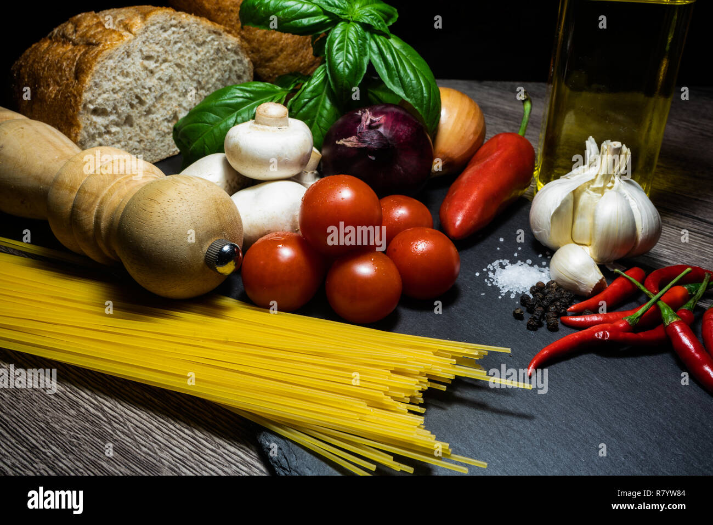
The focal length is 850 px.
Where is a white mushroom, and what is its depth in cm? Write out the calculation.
Location: (270, 145)
Edge pixels: (225, 151), (311, 138)
Apparent size = sqrt((311 - 225)^2 + (151 - 138)^2) = 87 px
Real size ≈ 4.6 cm
Distance from the camera = focal length * real size / apparent size = 850 * 4.6 / 87 = 44.9 cm
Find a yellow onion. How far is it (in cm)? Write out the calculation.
Location: (457, 132)
Edge pixels: (449, 173), (463, 92)
Apparent size = sqrt((463 - 449)^2 + (173 - 92)^2) = 82 px
Real size ≈ 4.9 cm
Distance from the camera = focal length * real size / apparent size = 850 * 4.9 / 82 = 50.8 cm
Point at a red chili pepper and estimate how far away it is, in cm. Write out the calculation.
Location: (590, 333)
Edge pixels: (527, 367), (689, 270)
Apparent size = sqrt((689 - 527)^2 + (367 - 270)^2) = 189 px
Real size ≈ 8.7 cm
Distance from the camera = focal length * real size / apparent size = 850 * 8.7 / 189 = 39.1 cm
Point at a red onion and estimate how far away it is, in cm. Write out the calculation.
Location: (380, 150)
Edge pixels: (324, 137), (431, 161)
Apparent size = sqrt((431 - 324)^2 + (161 - 137)^2) = 110 px
Real size ≈ 6.0 cm
Distance from the camera = focal length * real size / apparent size = 850 * 6.0 / 110 = 46.4 cm
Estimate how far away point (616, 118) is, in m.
0.463
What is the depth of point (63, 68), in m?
0.505
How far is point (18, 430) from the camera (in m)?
0.362
